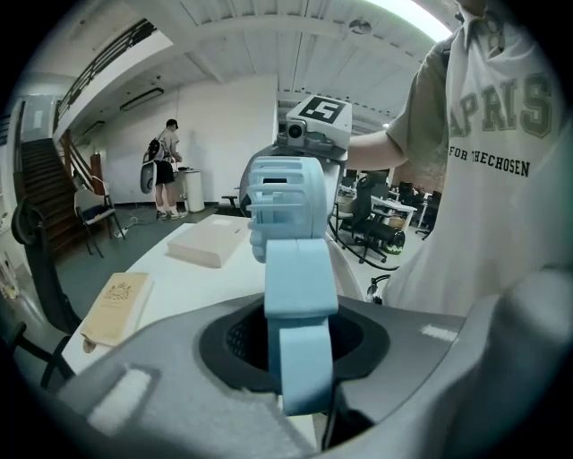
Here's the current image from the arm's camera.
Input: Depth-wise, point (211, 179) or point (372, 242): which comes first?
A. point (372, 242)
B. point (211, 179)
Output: A.
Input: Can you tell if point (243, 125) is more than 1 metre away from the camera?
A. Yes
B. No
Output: A.
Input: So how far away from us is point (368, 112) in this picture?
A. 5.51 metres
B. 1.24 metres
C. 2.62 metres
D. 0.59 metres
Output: C.
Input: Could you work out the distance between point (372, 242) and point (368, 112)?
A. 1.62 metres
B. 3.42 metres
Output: B.
